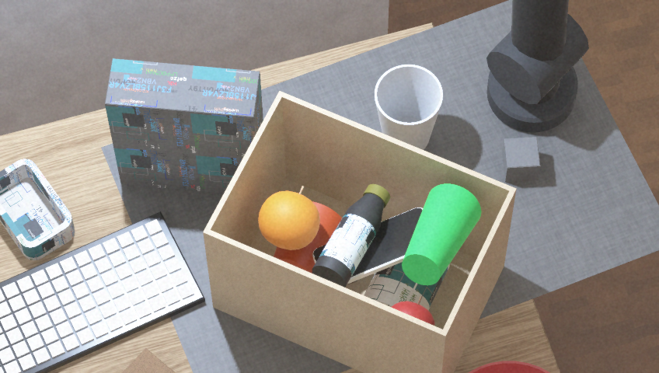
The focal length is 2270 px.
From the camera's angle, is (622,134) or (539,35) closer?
(539,35)

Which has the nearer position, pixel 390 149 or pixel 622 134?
pixel 390 149

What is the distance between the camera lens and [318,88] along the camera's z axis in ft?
9.504

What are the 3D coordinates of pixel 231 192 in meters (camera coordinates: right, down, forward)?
(-0.112, 0.007, 2.593)

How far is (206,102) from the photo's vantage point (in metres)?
2.645

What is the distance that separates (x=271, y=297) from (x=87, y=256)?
267 mm

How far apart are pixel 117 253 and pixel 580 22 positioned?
44.53 inches

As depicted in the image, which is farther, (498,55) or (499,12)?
(499,12)

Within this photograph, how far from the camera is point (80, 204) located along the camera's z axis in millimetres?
2828

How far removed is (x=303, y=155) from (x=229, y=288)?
0.194 m

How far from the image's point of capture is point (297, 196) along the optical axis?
8.648 feet

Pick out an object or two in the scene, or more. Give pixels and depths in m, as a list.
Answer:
- cube [521, 159]: 2.806 m

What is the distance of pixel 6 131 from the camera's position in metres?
3.298

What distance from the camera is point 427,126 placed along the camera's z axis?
109.21 inches

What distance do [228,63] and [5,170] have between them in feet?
1.929

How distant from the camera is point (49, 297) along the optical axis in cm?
275.8

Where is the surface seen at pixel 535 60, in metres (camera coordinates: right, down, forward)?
(0.250, -0.153, 2.746)

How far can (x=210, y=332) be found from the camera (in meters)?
2.752
